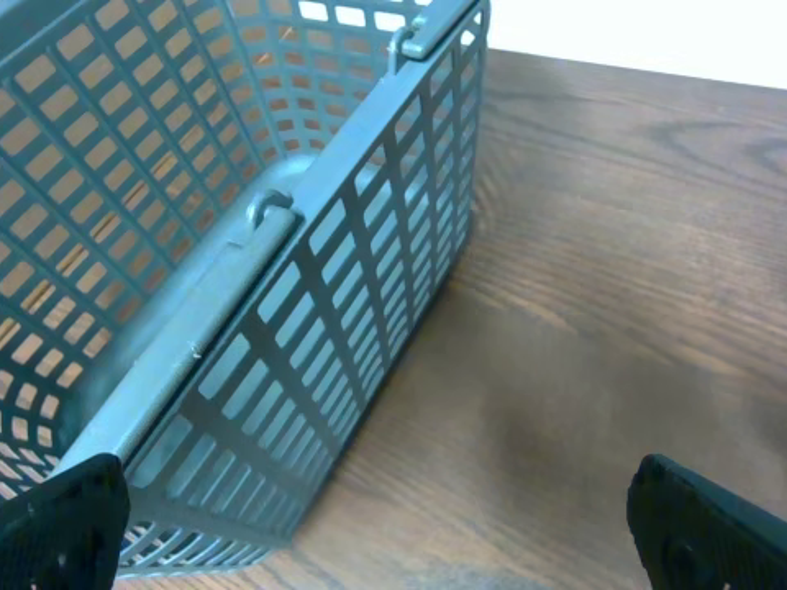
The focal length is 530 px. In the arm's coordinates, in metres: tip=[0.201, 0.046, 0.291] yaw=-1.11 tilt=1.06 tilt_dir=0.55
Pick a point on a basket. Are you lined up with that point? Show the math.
Basket: pixel (161, 177)
Going straight down, the gripper lands: below the image
Offset right in the image ≈ -0.216 m
Offset up in the image ≈ 0.312 m
Image right, in the arm's axes = (cos(yaw), sin(yaw)) = (cos(-1.11), sin(-1.11)) = (0.445, -0.896)
Image up, in the arm's axes = (-sin(yaw), cos(yaw)) = (0.896, 0.445)
Move = offset right × image right + offset up × image up = -0.216 × (0.445, -0.896) + 0.312 × (0.896, 0.445) = (0.183, 0.332) m
Goal = tip + move = (0.201, 0.046) + (0.183, 0.332) = (0.384, 0.378) m
Length of the move = √(0.183² + 0.332²) = 0.379 m
Lined up (within 0.02 m)? 0.379 ≥ 0.02, so no
